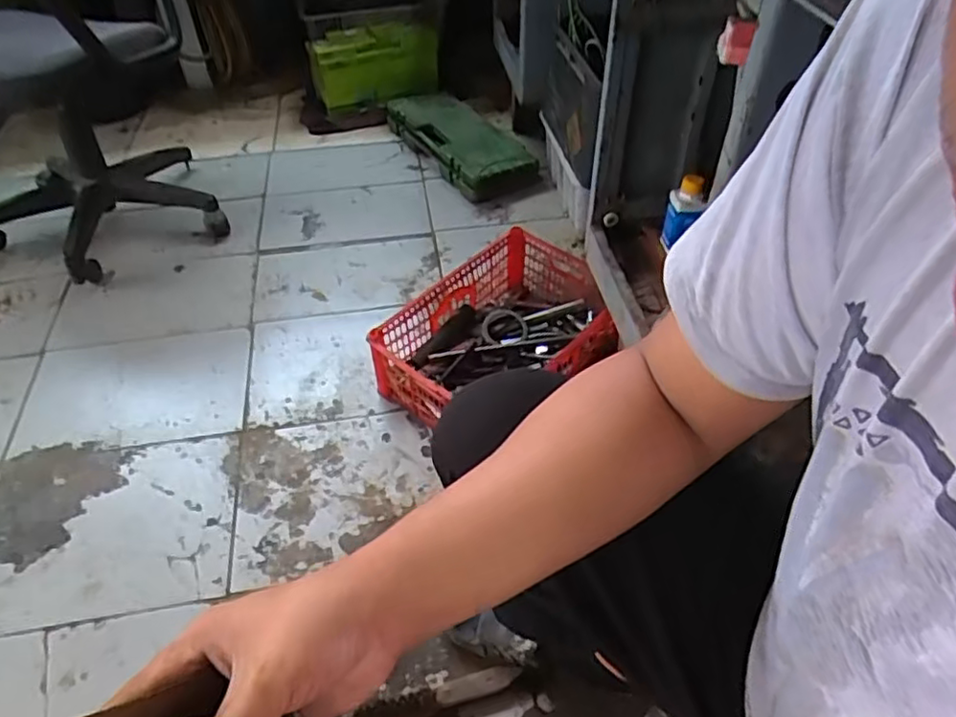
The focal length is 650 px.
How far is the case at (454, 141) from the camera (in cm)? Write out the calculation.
Edge pixels: (409, 96), (514, 191)
True size ≈ 32.0 cm
Apparent size = √((514 − 409)² + (191 − 96)²) = 142 px
Distance = focal length × true size ÷ apparent size = 650 × 32.0 ÷ 142 = 146.5 cm
